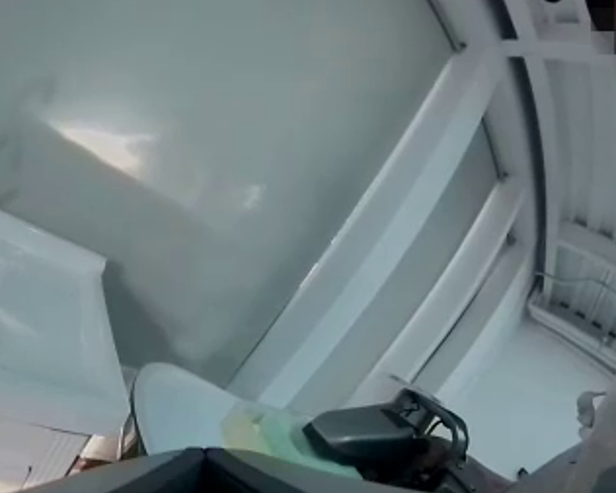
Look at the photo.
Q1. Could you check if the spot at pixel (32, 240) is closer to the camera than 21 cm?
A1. no

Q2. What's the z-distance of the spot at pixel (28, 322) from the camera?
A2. 30.2 cm

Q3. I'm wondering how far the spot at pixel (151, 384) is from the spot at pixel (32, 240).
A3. 47.1 cm

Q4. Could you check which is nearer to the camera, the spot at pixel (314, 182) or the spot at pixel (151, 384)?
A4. the spot at pixel (151, 384)

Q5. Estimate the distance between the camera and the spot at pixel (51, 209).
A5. 61.2 cm

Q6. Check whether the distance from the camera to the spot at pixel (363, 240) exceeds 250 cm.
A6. no

